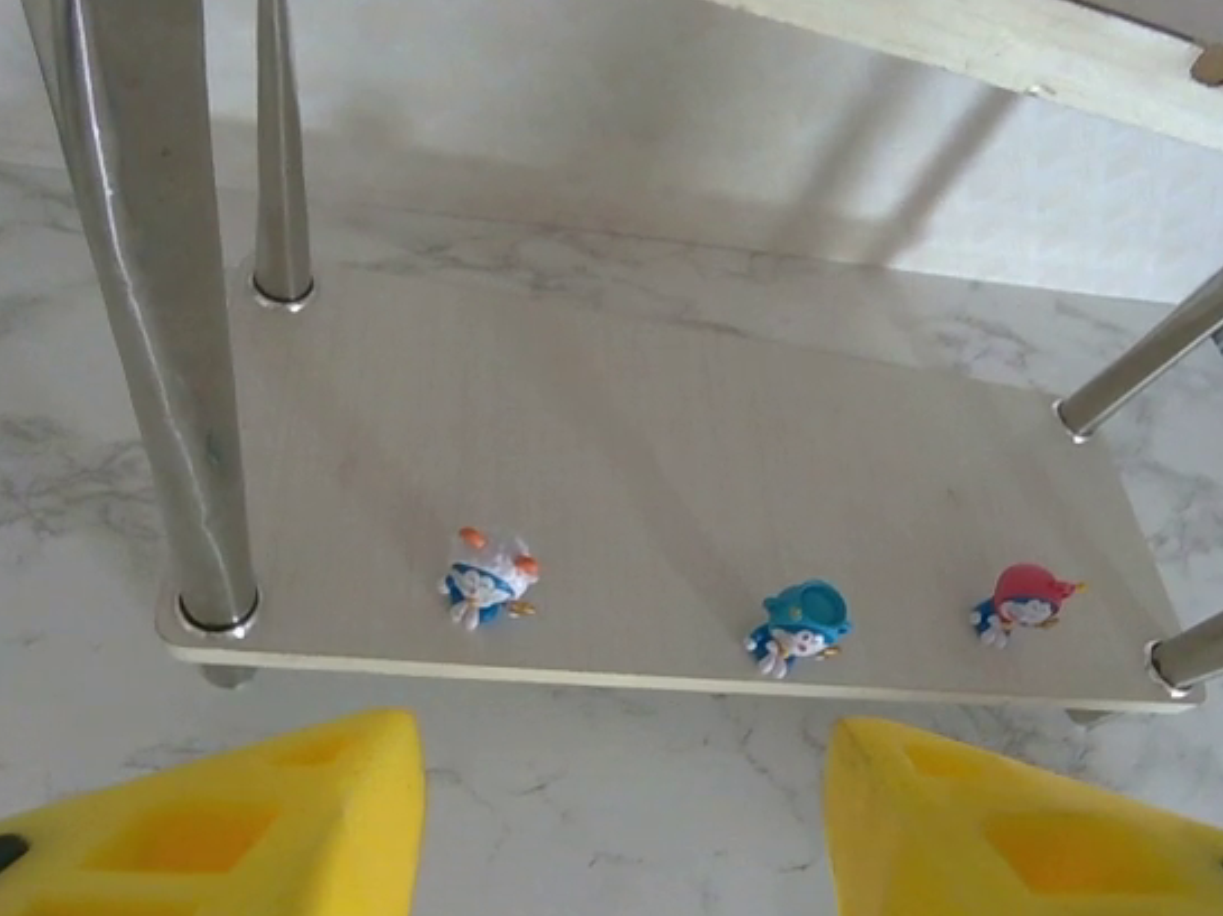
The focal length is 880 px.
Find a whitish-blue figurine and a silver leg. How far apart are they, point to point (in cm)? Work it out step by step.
Whitish-blue figurine: at (805, 625), depth: about 35.1 cm
Silver leg: at (117, 21), depth: about 13.2 cm
Offset across the image: about 19.7 cm
Depth offset = 35.1 - 13.2 = 21.9 cm
Distance = sqrt(offset across the image^2 + depth offset^2) = sqrt(19.7^2 + 21.9^2) = 29.5 cm
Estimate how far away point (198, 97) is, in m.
0.158
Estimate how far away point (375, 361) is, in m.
0.403
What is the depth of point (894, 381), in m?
0.507
